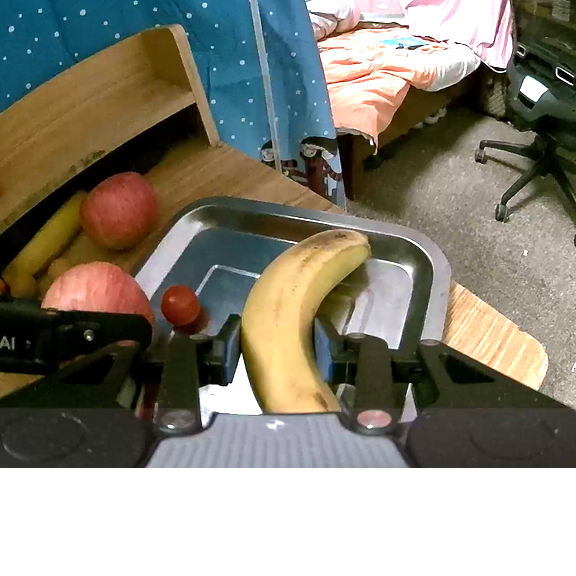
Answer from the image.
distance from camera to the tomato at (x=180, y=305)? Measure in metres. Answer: 0.19
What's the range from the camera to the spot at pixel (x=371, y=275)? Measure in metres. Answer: 0.20
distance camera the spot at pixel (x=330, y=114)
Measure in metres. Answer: 0.47
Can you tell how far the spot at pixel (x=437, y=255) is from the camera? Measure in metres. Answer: 0.18
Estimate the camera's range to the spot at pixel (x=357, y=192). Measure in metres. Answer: 1.28
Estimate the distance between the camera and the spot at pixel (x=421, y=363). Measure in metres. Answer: 0.08
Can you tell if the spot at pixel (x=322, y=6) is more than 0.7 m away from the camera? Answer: yes
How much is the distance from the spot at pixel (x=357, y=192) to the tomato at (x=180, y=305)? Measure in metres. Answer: 1.16
